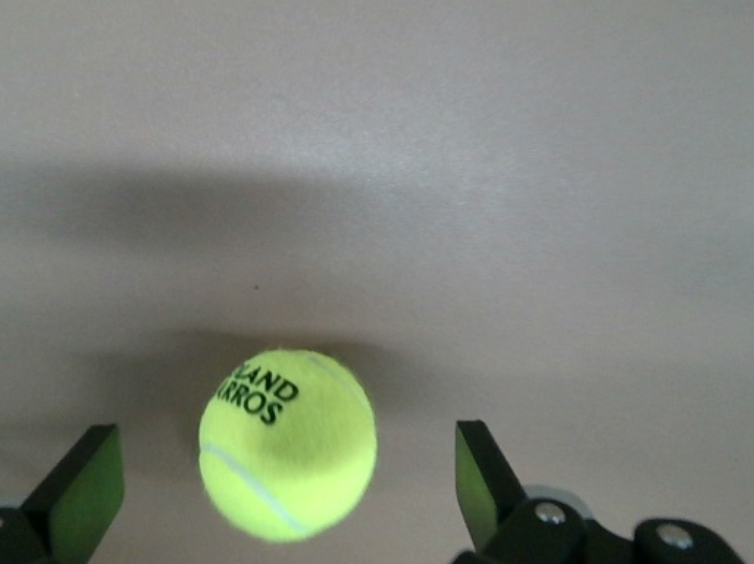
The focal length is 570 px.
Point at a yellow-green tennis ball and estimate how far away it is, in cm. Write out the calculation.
Location: (288, 423)
Edges: (287, 350), (287, 541)
Apparent size = 541 - 350 = 191 px
Actual size ≈ 6.5 cm
Distance from the camera = focal length * actual size / apparent size = 570 * 6.5 / 191 = 19.4 cm
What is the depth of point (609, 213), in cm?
24.7
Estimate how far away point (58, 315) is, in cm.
23.8
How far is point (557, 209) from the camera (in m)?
0.246
